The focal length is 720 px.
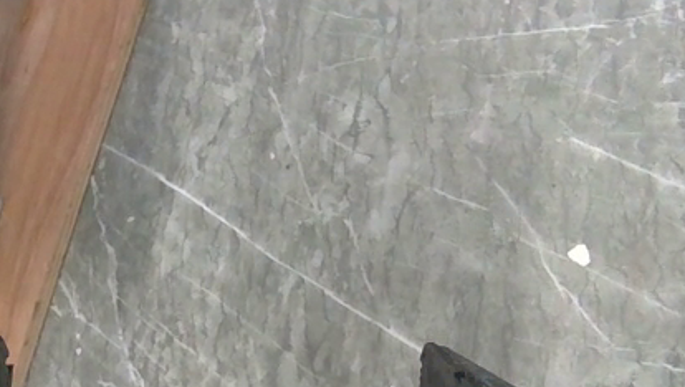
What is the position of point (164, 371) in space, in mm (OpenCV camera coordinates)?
(-107, 107, 412)

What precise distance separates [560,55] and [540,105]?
27 millimetres

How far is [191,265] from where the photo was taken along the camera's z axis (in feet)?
1.413

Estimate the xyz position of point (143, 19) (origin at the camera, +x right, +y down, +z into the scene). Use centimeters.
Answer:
(-14.5, -12.6, 51.7)

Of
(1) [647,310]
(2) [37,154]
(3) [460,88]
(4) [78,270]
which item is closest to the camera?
(1) [647,310]

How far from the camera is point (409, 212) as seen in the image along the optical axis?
0.388 metres

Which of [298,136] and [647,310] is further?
[298,136]

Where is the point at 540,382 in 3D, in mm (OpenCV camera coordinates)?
(89, 87, 335)

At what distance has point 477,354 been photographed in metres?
0.349

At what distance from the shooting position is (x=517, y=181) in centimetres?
37.1

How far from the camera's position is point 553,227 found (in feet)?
1.170

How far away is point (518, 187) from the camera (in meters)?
0.370

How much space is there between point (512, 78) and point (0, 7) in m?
0.422

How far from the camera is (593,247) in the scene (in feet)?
1.139

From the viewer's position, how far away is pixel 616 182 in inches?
13.92

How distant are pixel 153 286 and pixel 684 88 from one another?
0.303 m

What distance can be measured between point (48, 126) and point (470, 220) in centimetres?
31.4

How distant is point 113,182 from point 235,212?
0.105m

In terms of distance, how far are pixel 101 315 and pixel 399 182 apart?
0.688 feet

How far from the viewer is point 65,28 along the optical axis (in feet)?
1.741

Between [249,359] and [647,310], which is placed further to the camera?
[249,359]

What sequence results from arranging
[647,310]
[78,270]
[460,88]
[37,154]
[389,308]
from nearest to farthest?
[647,310] → [389,308] → [460,88] → [78,270] → [37,154]

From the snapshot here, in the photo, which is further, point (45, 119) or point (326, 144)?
point (45, 119)
